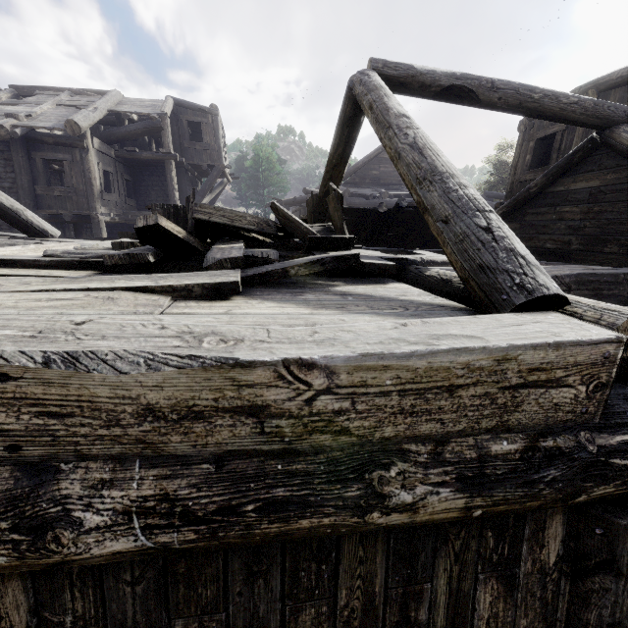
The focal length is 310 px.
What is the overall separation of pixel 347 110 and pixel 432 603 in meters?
6.51

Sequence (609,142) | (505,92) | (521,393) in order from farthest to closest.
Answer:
(609,142)
(505,92)
(521,393)

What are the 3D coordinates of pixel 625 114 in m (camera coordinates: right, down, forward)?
(5.55, -3.56, 5.59)

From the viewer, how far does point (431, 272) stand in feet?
11.0

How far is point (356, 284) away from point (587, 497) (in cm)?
221

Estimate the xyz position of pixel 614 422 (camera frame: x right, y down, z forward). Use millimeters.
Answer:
(1379, 497, 1439)

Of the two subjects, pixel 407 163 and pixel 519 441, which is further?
pixel 407 163

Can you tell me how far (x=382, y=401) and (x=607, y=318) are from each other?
1371mm

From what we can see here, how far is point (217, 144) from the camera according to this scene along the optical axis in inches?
676

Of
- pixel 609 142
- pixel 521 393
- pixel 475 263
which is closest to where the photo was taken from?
pixel 521 393

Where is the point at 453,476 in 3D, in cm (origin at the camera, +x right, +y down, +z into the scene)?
(56, 65, 126)

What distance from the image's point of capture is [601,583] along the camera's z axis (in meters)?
1.55

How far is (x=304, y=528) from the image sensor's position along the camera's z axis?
119cm

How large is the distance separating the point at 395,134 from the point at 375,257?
1349 millimetres

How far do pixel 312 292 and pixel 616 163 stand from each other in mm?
6762

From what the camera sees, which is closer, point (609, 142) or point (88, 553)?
point (88, 553)

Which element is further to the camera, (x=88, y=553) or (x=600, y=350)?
(x=600, y=350)

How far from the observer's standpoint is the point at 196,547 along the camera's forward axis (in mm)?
1150

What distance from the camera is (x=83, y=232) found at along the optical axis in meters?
15.6

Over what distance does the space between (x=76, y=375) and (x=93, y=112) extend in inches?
645

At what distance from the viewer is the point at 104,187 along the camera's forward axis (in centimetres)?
1398

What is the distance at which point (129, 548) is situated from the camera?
3.57ft

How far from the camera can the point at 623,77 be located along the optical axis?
25.3 feet
